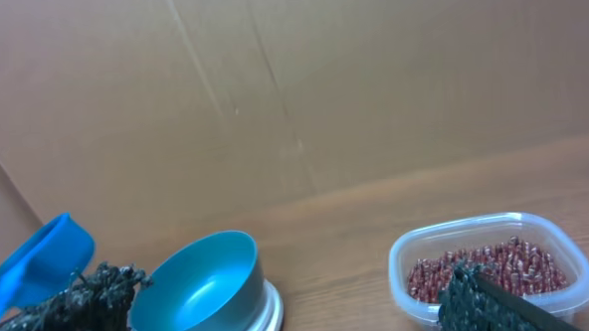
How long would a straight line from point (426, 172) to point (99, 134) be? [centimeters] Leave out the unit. 72.6
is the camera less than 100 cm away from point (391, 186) yes
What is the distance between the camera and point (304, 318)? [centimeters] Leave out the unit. 40.7
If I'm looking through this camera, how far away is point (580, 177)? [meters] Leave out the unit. 0.452
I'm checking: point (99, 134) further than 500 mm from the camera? yes
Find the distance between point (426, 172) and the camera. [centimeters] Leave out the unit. 61.4
